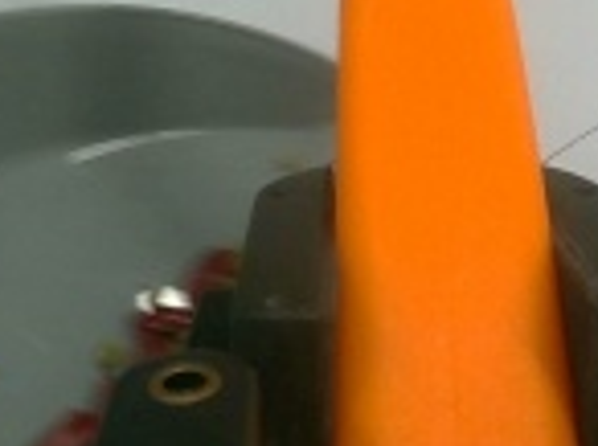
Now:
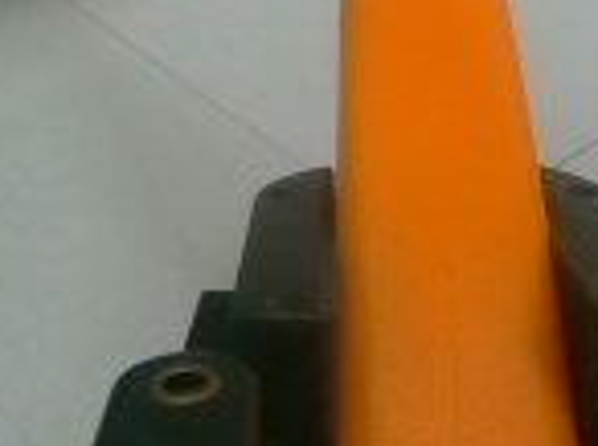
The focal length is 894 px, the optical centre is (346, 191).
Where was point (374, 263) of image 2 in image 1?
moved
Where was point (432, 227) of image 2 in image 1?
moved
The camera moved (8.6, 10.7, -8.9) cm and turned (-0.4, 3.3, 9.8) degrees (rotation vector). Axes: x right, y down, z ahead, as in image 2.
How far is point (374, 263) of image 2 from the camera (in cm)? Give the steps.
Same point in image 1: it moved, so can't triangulate
Depth by eye: about 8.9 cm
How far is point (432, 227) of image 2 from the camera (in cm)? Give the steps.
Same point in image 1: it moved, so can't triangulate
Depth by eye: about 9.1 cm
